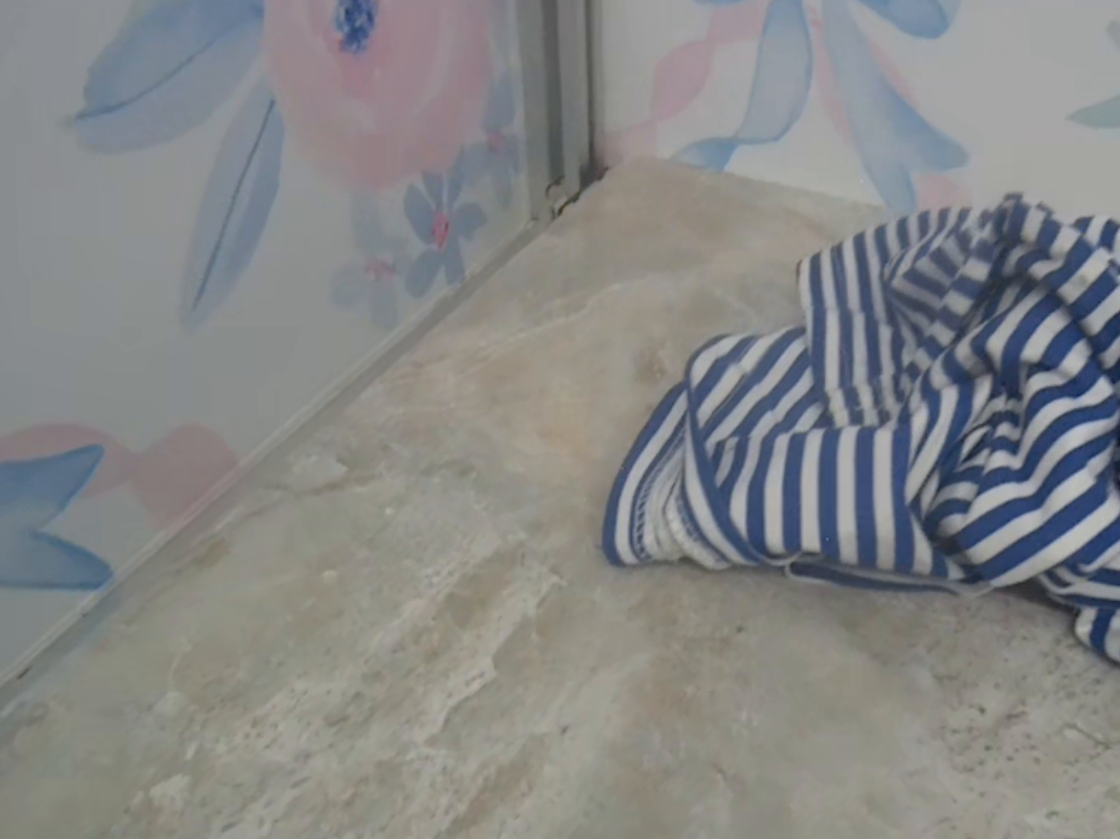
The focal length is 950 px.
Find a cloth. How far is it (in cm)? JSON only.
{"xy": [971, 434], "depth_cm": 25.0}
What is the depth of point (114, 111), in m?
0.285
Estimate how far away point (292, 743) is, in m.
0.228
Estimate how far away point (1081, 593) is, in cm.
24.4
